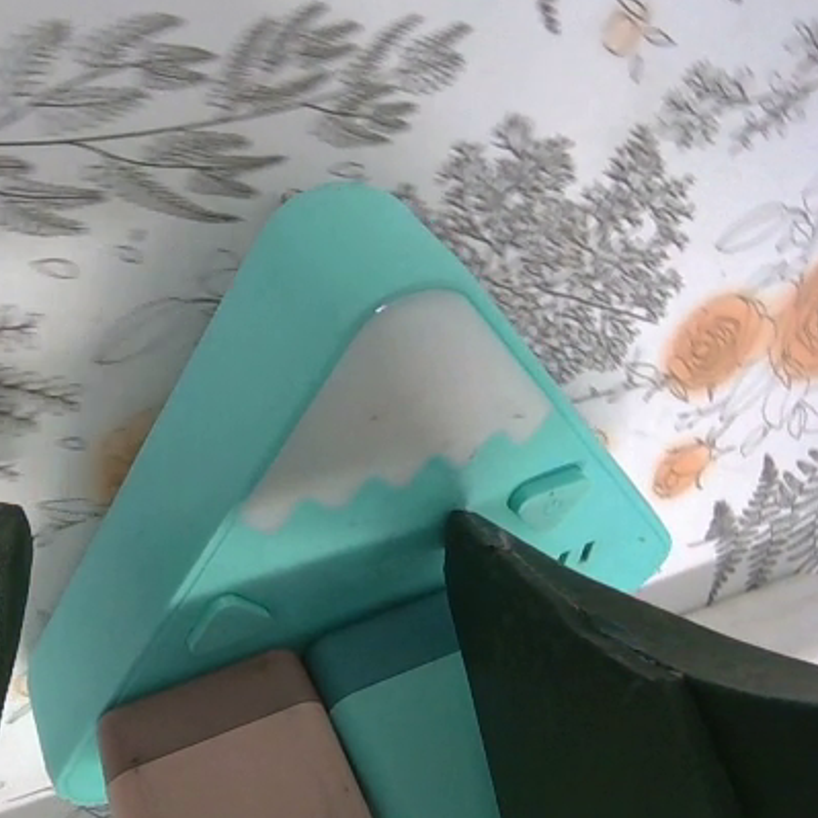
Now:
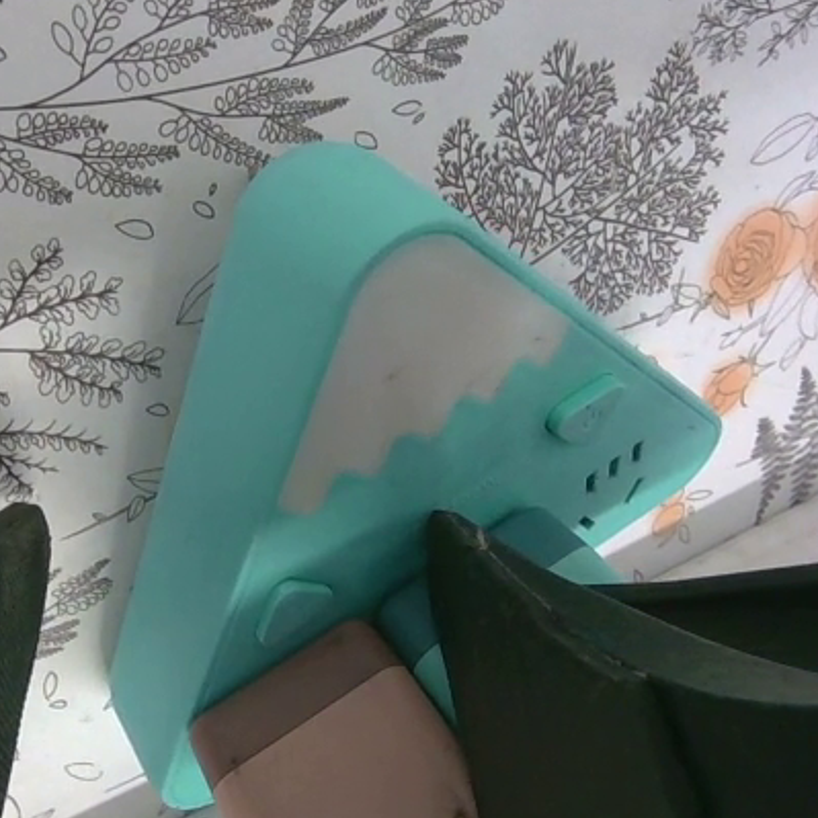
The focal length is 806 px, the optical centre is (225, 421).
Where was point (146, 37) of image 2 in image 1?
[75, 84]
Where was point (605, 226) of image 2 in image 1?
[556, 300]
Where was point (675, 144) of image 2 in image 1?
[636, 225]
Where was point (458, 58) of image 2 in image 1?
[404, 125]
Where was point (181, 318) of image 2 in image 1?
[102, 358]
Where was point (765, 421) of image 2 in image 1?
[722, 504]
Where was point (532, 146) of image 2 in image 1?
[480, 216]
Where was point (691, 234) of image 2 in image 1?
[650, 315]
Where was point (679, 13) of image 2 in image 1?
[645, 96]
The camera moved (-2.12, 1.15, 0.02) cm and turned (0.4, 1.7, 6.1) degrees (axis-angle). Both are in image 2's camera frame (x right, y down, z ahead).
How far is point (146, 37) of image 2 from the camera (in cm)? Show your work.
Match in image 1: (75, 84)
Lens distortion: small
Without the rotation = (75, 84) rotated by (-0.4, -1.7, -6.1) degrees = (16, 108)
Shift in x = 16 - 146 = -130 px
Pixels from centre = 16 - 225 = -209 px
Depth = (focal length * move right - pixels from centre * move ahead) / shift = (806 * (-2.12) - (-209) * 0.02) / (-130) = (-1708.72 - (-4.18)) / (-130) = -1704.54 / (-130) = 13.1 cm
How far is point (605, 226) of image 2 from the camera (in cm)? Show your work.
Match in image 1: (556, 300)
Lens distortion: small
Without the rotation = (556, 300) rotated by (-0.4, -1.7, -6.1) degrees = (514, 274)
Shift in x = 514 - 605 = -91 px
Pixels from centre = 514 - 225 = 289 px
Depth = (focal length * move right - pixels from centre * move ahead) / shift = (806 * (-2.12) - 289 * 0.02) / (-91) = (-1708.72 - 5.78) / (-91) = -1714.5 / (-91) = 18.8 cm
